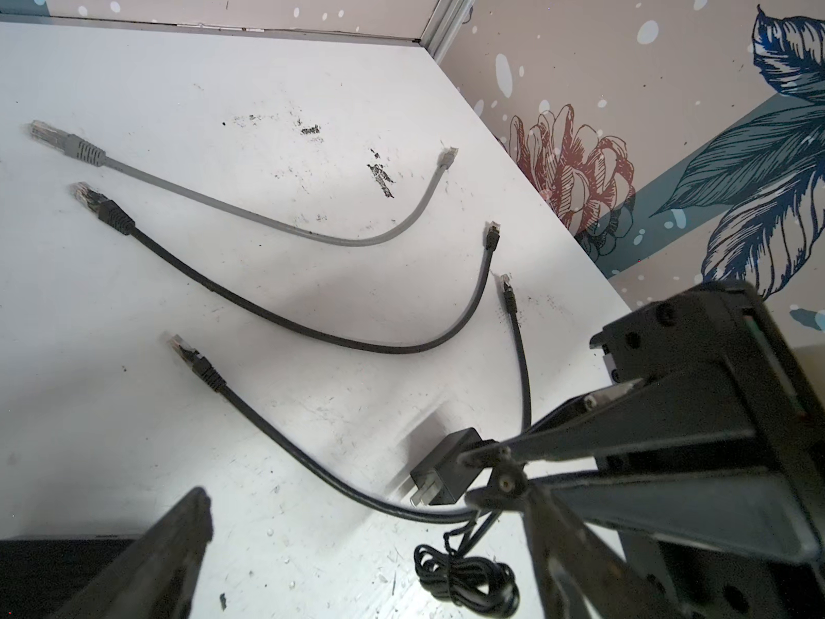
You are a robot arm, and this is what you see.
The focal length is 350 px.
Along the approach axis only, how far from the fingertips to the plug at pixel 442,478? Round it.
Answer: 10 cm.
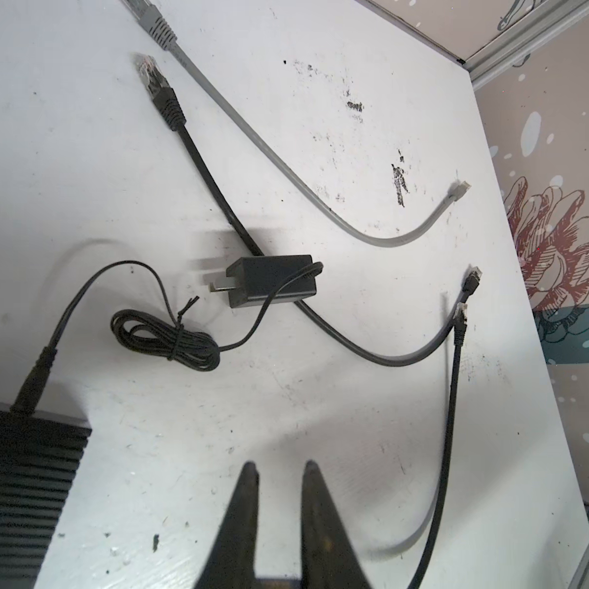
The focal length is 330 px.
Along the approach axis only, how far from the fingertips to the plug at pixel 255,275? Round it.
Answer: 12 cm.
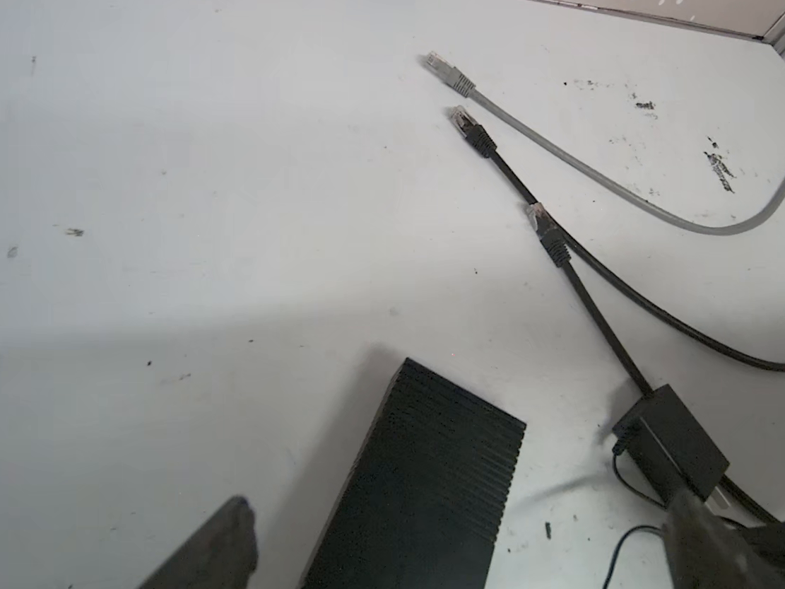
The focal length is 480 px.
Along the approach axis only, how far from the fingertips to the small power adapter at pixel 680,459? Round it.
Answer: 11 cm.
